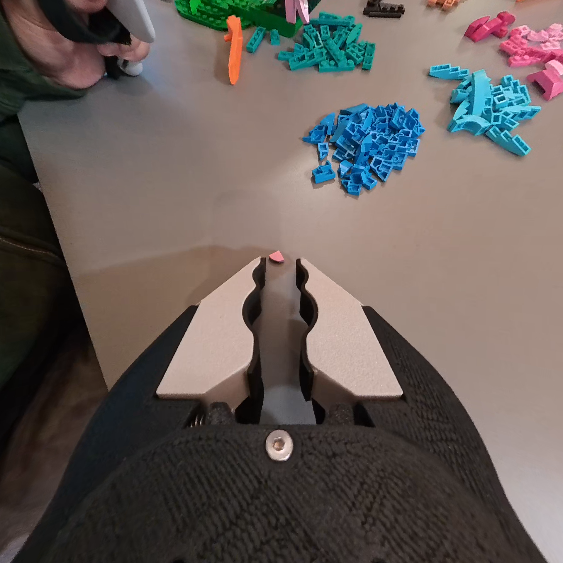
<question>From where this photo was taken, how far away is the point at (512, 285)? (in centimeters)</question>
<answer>around 15.3 centimeters</answer>
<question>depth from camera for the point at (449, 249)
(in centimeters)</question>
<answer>around 16.2 centimeters</answer>
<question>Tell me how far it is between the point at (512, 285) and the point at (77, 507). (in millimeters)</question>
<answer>around 221 millimeters</answer>
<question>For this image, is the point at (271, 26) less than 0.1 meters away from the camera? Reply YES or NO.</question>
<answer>NO</answer>
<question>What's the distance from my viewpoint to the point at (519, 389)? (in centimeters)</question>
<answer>around 13.4 centimeters</answer>
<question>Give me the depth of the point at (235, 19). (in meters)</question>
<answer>around 0.217 meters</answer>
